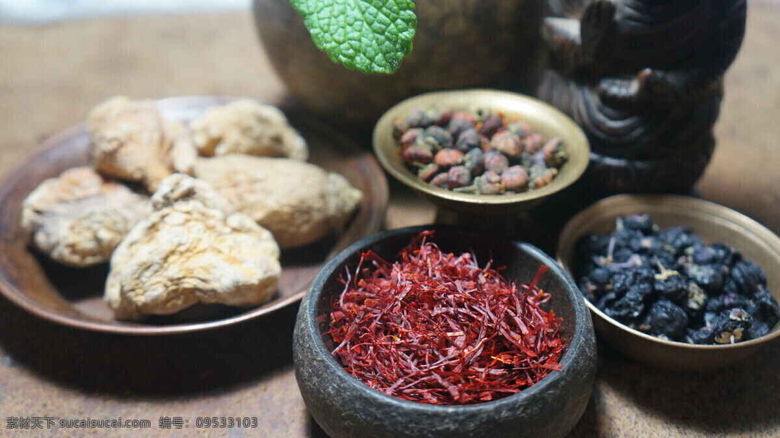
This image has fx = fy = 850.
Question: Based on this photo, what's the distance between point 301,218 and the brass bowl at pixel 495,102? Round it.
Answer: About 7cm.

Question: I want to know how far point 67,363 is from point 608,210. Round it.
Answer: roughly 17cm

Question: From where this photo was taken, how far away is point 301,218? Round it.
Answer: I'd say 27cm.

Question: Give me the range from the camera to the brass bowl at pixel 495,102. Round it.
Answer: The camera is 28cm from the brass bowl at pixel 495,102.

